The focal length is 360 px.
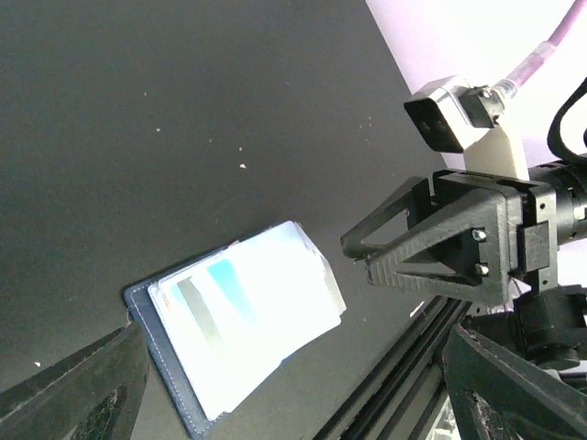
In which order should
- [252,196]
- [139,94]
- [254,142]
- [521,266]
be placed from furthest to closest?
[254,142], [252,196], [139,94], [521,266]

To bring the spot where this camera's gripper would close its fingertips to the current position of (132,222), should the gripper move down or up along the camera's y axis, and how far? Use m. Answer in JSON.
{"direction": "up", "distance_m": 0.034}

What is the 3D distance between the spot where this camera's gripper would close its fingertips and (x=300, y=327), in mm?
204

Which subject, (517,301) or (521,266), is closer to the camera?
(521,266)

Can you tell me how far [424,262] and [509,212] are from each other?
6.7cm

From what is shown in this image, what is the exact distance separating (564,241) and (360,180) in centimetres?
25.9

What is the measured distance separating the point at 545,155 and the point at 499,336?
1.270 feet

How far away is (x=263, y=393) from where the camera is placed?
265 mm

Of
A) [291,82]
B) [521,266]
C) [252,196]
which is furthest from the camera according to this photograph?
[291,82]

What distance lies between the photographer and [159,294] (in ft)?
0.752

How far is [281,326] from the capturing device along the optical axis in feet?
0.927

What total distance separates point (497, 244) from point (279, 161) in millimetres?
225

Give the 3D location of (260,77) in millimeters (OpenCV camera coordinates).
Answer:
(-36, -159, 393)

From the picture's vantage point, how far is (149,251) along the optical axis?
0.799ft

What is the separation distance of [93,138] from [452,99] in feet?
0.756

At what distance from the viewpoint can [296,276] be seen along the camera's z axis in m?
0.302

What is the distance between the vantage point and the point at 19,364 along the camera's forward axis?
179 mm

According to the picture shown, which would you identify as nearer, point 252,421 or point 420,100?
point 420,100

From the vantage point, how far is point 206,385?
229 mm

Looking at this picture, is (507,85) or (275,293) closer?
(507,85)

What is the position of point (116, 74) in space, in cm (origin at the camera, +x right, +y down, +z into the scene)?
(-13.6, -11.3, 27.3)

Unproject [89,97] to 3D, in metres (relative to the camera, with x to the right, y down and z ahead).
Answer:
(-0.145, -0.089, 0.252)

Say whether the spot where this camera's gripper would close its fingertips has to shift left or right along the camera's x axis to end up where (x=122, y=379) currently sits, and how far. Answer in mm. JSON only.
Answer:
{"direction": "left", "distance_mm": 40}

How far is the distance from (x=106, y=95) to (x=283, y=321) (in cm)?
21.6

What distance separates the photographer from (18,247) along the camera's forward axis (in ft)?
0.639

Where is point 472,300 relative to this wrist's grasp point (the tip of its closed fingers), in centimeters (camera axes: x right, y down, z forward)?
(10.2, 1.1, 11.1)

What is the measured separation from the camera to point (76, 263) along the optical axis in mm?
211
